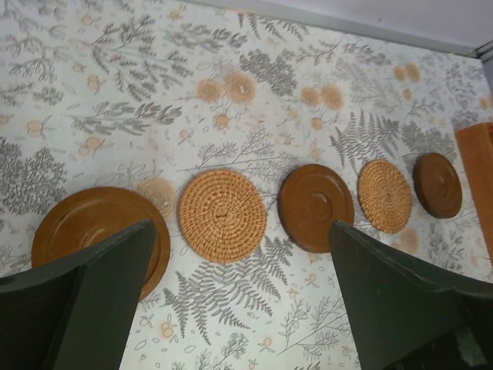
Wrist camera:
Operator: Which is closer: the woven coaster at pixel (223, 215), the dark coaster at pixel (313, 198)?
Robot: the woven coaster
